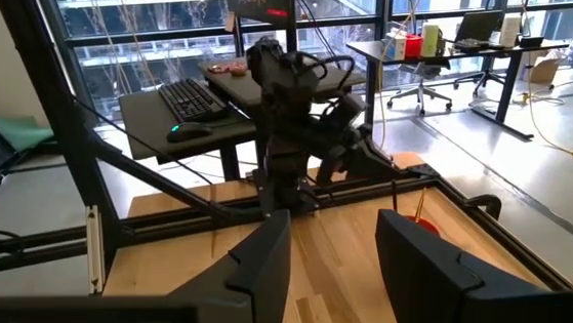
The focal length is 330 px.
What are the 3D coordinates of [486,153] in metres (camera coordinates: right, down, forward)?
(1.663, -0.069, 2.652)

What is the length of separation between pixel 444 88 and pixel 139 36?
3.316 meters

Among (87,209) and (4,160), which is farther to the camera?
(4,160)

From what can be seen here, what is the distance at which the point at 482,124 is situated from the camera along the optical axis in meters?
3.145

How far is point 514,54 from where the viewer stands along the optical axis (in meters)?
2.633

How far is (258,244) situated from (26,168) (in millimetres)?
3589

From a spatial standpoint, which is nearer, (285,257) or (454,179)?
(285,257)

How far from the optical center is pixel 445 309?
6.2 centimetres

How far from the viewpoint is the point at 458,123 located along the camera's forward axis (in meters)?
3.207

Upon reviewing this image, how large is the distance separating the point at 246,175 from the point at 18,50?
522mm

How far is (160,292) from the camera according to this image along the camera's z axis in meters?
0.569

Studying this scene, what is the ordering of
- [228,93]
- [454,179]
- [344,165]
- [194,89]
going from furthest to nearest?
1. [454,179]
2. [194,89]
3. [228,93]
4. [344,165]

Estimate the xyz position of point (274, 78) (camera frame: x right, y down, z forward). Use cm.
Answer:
(-1.6, -11.6, 46.7)

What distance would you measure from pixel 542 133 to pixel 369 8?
6.972ft

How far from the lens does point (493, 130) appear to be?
9.882ft

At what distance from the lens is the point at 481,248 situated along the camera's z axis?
1.964ft

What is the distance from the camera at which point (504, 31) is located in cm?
237.2

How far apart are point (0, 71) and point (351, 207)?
138.77 inches

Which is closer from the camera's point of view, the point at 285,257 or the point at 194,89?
the point at 285,257

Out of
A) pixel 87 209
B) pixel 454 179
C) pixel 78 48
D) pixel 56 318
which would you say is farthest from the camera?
pixel 78 48

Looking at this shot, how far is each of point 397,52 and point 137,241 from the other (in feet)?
6.948

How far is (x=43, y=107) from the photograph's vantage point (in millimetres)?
537

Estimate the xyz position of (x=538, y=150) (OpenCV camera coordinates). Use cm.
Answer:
(211.5, -9.5, 263.8)
